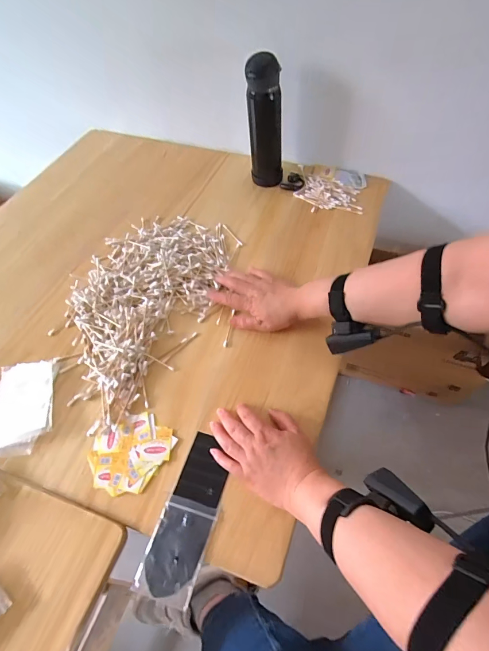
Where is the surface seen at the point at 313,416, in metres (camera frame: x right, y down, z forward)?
(0.100, 0.130, 0.456)

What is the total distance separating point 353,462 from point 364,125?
2.752ft

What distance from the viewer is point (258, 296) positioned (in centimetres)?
53.4

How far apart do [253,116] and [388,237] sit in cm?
47.4

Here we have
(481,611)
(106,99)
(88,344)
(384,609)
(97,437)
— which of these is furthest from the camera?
(106,99)

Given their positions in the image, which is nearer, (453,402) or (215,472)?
(215,472)

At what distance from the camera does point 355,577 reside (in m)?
0.247

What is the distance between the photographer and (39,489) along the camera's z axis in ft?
1.421

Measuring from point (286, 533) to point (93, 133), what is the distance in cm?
97.0

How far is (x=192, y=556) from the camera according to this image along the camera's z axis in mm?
370

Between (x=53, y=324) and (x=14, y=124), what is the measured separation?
973mm

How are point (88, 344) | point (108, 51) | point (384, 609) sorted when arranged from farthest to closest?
1. point (108, 51)
2. point (88, 344)
3. point (384, 609)

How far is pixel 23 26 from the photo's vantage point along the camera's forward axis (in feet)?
2.954

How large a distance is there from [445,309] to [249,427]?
0.264m

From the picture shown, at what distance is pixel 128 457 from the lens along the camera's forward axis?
1.461ft

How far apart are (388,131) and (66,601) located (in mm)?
926

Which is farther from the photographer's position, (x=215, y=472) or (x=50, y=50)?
(x=50, y=50)

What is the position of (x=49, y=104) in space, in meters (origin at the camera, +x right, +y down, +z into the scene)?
(-0.565, -0.645, 1.097)

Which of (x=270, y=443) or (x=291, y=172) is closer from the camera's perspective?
(x=270, y=443)

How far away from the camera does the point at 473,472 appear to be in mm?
818

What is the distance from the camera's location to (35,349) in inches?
22.25

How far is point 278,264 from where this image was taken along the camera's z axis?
633mm

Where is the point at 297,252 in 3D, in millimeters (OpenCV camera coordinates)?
(106, -136, 645)
